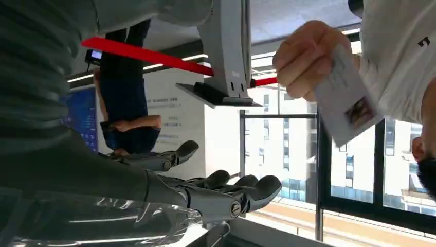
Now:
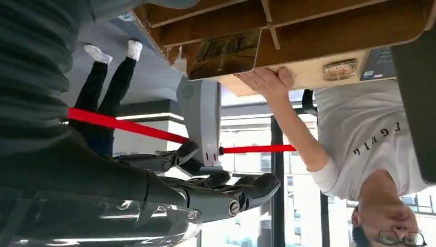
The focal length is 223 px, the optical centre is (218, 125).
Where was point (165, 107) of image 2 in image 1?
[199, 49]
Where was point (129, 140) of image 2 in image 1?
[168, 86]
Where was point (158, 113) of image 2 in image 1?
[192, 55]
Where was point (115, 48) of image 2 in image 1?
out of view
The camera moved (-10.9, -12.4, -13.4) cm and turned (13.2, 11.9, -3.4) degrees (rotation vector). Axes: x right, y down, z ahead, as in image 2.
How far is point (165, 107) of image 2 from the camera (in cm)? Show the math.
Same point in image 1: (199, 49)
Lens distortion: small
Corrected for the turn = (199, 49) rotated by (-13.2, -11.9, 3.4) degrees = (156, 99)
Parallax in x = 156 - 165 = -9 px, too small to triangulate
Depth ~ 351.7 cm
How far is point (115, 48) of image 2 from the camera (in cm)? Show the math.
Same point in image 1: out of view, so can't triangulate
Depth ~ 195.7 cm
